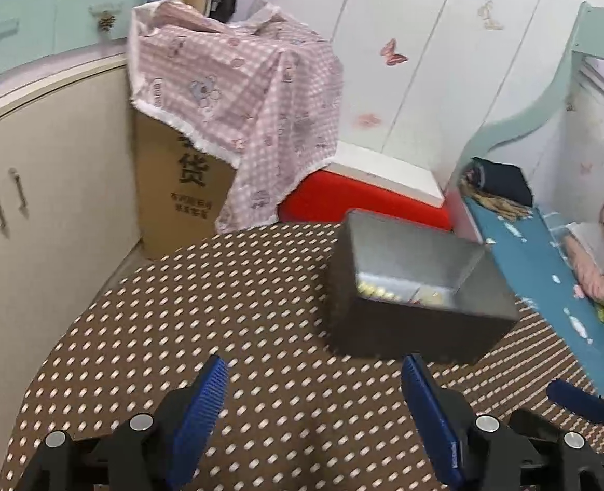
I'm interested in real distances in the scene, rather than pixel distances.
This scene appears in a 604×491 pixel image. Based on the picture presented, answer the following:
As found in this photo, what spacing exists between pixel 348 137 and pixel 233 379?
1.501 meters

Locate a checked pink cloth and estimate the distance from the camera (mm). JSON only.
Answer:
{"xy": [243, 102], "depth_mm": 726}

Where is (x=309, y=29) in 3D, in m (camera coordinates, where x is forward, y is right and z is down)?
(1.092, 0.017, -0.881)

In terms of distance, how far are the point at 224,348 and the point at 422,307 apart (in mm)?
139

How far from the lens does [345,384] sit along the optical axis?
21.3cm

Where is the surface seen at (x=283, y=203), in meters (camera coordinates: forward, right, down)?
(1.391, -0.083, -0.182)

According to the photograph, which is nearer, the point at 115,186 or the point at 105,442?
the point at 105,442

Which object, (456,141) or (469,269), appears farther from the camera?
(456,141)

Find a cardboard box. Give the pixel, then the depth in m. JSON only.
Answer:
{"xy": [181, 195], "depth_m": 0.996}

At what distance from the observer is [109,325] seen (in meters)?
0.204

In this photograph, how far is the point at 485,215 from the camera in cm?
122.3

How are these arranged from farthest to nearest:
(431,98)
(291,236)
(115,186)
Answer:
1. (431,98)
2. (115,186)
3. (291,236)

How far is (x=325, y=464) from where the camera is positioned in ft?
0.539

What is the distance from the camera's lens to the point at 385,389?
216mm

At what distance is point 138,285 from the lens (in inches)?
9.40

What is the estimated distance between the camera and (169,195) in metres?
1.005

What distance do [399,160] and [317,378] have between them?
4.933 feet

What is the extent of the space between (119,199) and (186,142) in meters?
0.302

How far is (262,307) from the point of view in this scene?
0.830ft
